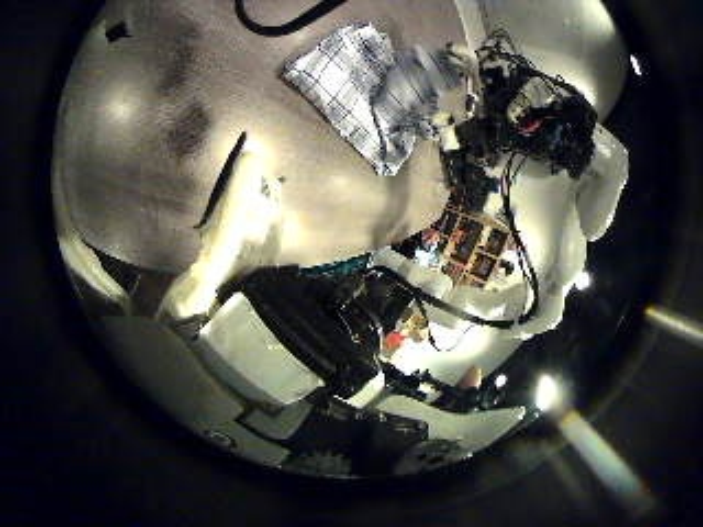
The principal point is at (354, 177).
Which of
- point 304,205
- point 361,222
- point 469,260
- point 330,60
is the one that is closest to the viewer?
point 330,60

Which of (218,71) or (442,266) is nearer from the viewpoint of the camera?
(218,71)

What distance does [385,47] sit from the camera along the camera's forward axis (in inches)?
9.46

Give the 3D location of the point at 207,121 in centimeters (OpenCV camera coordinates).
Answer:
(-14.5, -5.5, 12.4)

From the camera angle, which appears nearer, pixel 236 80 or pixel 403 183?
pixel 236 80

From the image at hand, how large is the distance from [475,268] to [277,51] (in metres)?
2.924

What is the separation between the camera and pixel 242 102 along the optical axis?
144 mm

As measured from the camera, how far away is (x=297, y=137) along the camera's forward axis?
20.2cm

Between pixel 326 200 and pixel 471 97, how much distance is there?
1.055 meters

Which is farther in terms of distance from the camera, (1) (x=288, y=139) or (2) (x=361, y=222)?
(2) (x=361, y=222)

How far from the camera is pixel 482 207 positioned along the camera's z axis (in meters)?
2.037

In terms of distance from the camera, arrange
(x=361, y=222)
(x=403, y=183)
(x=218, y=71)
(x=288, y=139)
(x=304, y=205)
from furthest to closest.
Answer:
(x=403, y=183), (x=361, y=222), (x=304, y=205), (x=288, y=139), (x=218, y=71)

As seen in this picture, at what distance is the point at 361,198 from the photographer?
334 millimetres

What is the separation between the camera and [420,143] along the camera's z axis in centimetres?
46.6

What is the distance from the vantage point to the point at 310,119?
20.8 cm

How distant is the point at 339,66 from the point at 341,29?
7.5 centimetres

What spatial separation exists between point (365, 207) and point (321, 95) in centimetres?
24.7

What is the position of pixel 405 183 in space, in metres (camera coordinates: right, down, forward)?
(0.145, 0.016, 0.461)

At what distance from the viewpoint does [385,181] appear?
0.380 m

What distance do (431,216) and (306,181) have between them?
2.527 feet

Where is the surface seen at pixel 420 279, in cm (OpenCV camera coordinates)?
(22.9, 35.1, 49.2)

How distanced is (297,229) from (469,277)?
2744 millimetres

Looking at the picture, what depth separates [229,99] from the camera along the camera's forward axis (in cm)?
13.3
